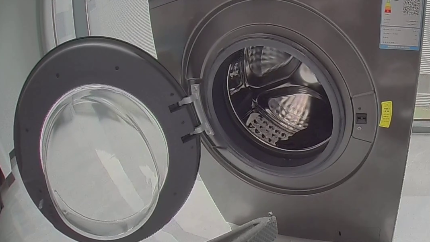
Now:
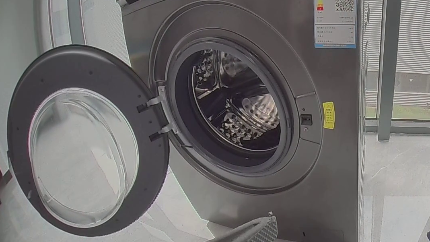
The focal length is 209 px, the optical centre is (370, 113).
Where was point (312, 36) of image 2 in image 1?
[377, 37]
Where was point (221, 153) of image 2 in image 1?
[258, 154]
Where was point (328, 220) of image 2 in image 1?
[368, 218]
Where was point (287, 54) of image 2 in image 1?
[349, 54]
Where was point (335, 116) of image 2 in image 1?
[391, 115]
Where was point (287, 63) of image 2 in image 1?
[347, 62]
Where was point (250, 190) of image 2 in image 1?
[289, 191]
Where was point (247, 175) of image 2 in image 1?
[288, 176]
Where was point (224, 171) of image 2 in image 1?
[261, 172]
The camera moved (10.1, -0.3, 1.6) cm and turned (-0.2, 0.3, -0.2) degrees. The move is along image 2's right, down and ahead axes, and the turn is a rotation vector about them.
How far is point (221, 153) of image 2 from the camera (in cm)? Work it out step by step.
Match in image 1: (258, 154)
Lens distortion: too large to triangulate
Depth by eye ≈ 47.2 cm
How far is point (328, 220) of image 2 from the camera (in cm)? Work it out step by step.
Match in image 1: (368, 218)
Lens distortion: too large to triangulate
Depth by eye ≈ 52.0 cm
